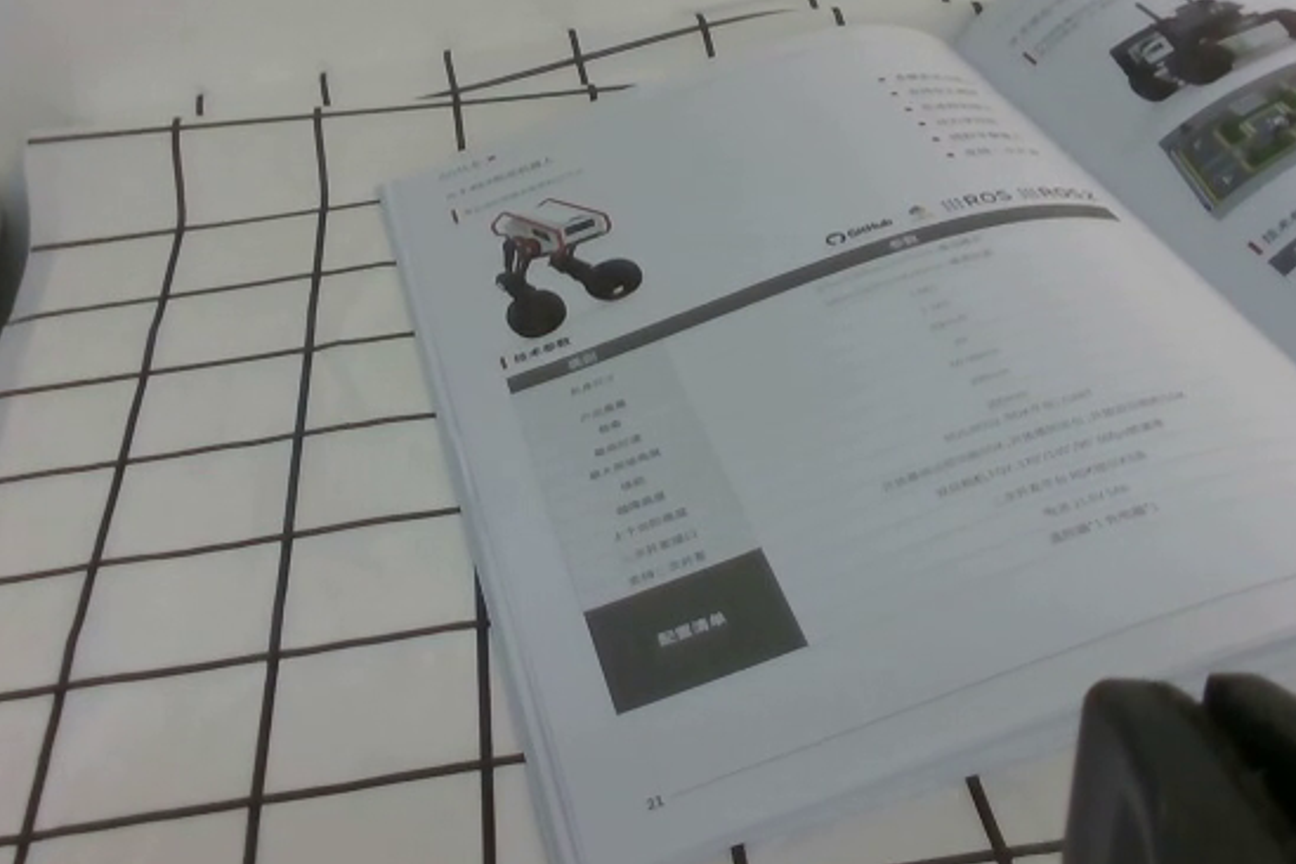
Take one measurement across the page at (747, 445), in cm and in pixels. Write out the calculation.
Real size ~ 21.0 cm
Endpoints: (470, 535), (1211, 295)
Size in pixels = sqrt((1211 - 470)**2 + (535 - 295)**2) = 779 px
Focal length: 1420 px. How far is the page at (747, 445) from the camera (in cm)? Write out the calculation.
Depth = focal length * real size / size in pixels = 1420 * 21.0 / 779 = 38.3 cm
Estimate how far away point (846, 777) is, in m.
0.29
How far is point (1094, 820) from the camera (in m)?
0.11
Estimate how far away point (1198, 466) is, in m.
0.34
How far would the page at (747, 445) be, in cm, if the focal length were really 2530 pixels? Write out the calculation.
Depth = focal length * real size / size in pixels = 2530 * 21.0 / 779 = 68.2 cm
